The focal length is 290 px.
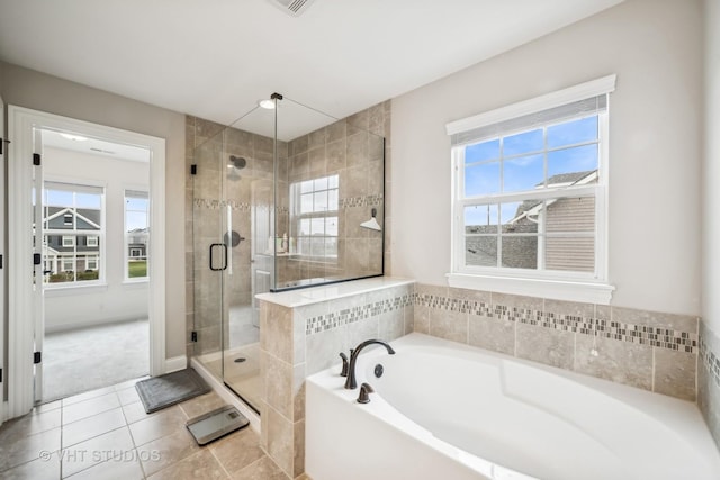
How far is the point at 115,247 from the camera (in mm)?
4430

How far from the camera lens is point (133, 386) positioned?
2.47m

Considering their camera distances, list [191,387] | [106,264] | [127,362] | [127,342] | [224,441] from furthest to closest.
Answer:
1. [106,264]
2. [127,342]
3. [127,362]
4. [191,387]
5. [224,441]

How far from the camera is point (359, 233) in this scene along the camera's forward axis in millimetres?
2686

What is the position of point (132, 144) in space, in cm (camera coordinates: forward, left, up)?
(254, 197, 83)

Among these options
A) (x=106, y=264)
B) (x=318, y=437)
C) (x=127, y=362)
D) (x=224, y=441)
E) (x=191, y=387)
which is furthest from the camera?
(x=106, y=264)

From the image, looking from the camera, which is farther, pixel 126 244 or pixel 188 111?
pixel 126 244

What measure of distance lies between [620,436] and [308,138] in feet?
9.56

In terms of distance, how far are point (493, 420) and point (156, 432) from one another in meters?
2.10

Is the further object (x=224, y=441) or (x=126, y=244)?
(x=126, y=244)

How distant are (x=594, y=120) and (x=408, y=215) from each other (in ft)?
4.21

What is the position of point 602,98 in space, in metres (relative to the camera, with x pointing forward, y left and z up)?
(1.56, -1.29, 0.76)

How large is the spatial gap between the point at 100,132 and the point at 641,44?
11.8 feet

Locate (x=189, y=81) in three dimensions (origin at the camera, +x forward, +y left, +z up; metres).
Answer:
(2.25, 1.30, 1.21)

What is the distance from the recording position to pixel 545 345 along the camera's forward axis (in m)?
1.74

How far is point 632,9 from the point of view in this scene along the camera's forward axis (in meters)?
1.48

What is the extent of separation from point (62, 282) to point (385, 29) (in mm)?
5214

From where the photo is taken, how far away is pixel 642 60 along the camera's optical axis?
4.76 feet

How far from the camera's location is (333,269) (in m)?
2.57

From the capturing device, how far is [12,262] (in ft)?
6.59

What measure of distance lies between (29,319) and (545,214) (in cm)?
358

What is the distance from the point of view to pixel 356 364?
1654 mm

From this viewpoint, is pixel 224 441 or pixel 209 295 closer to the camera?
pixel 224 441
